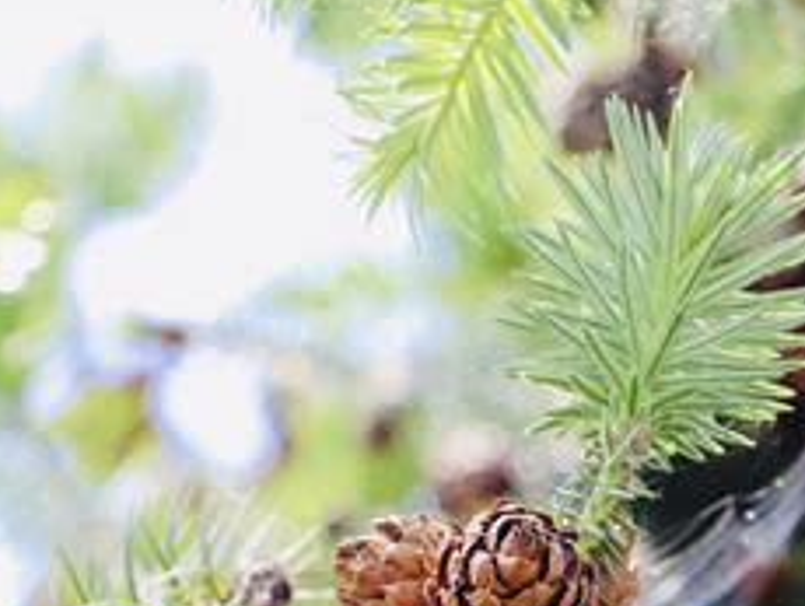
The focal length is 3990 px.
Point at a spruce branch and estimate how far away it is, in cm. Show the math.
Pixel: (663, 303)
Endpoints: (596, 541), (712, 131)
Apparent span = √((712 - 596)² + (541 - 131)²) = 426 px
Real span ≈ 8.1 cm
Distance from the camera = focal length × real span / apparent span = 3990 × 8.1 / 426 = 75.9 cm
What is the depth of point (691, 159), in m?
0.758
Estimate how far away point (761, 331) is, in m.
0.763
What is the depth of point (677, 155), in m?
0.755
